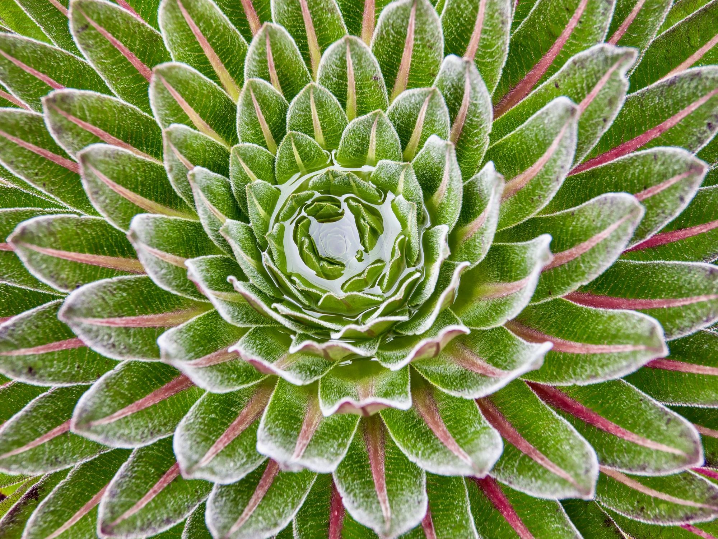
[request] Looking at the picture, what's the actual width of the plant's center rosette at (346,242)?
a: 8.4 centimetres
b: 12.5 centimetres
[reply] a
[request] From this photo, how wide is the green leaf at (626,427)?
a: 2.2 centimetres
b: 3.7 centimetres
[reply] b
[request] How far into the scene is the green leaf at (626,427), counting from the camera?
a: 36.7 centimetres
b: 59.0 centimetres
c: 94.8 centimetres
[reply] a
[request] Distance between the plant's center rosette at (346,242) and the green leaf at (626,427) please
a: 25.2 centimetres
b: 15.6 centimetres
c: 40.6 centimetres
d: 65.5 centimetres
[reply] b
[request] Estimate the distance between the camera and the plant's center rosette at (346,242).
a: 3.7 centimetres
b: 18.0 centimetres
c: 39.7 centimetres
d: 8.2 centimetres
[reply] c
